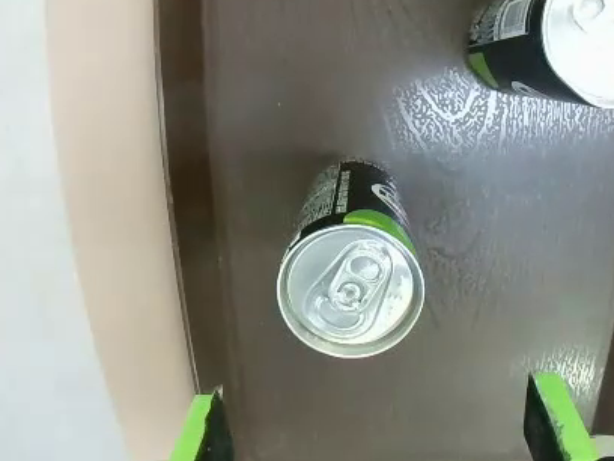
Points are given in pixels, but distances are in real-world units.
The spot at column 234, row 47 and the spot at column 593, row 350 are 29.0 centimetres apart.
In camera coordinates, the spot at column 593, row 350 has a depth of 31.8 centimetres.
The spot at column 428, row 386 and the spot at column 47, row 68 are 30.6 centimetres apart.
The z-distance from the camera to the spot at column 399, row 124 is 28.3 centimetres.
